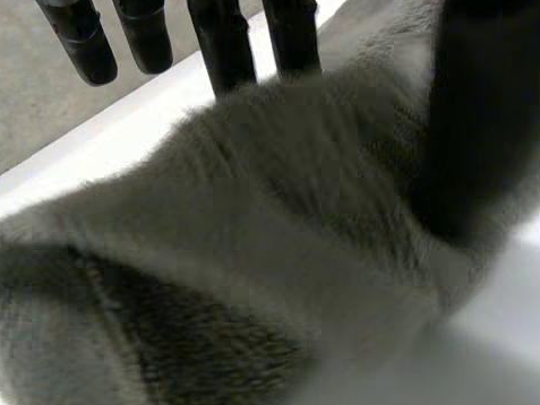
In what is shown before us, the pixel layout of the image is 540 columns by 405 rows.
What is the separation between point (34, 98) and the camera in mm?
564

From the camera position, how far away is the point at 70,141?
0.544 metres

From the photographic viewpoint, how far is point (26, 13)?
540 millimetres

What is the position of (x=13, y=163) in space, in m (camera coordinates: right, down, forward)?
(-0.323, -0.049, 0.566)

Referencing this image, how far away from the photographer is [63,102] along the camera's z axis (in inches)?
22.89

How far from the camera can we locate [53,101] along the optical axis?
1.887ft

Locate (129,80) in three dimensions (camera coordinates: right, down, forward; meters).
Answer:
(-0.192, -0.167, 0.615)

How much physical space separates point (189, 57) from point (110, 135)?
8.24 inches

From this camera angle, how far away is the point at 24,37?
54.4cm

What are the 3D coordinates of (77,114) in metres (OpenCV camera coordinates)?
(-0.253, -0.116, 0.592)

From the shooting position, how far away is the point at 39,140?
0.576m

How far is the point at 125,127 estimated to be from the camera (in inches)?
19.49

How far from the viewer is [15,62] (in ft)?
1.789
